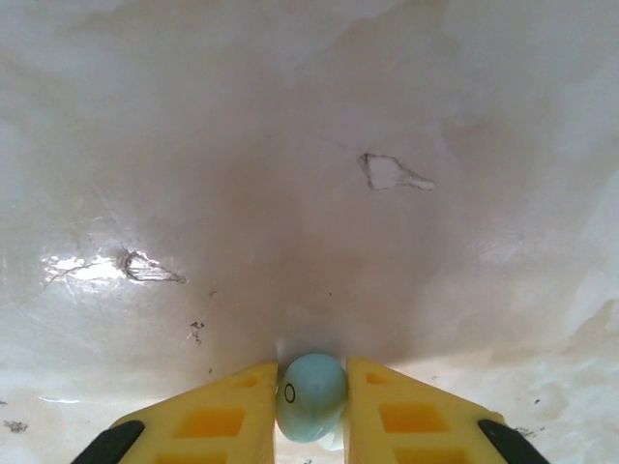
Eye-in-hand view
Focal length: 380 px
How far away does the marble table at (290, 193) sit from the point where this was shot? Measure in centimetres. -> ~7.4 centimetres
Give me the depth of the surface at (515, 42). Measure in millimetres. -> ~67 millimetres
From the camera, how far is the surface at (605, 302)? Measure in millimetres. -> ~99 millimetres
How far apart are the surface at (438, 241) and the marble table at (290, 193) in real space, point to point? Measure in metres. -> ~0.035 metres
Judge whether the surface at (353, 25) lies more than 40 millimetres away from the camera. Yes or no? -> yes
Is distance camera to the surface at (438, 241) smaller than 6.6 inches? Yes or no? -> yes
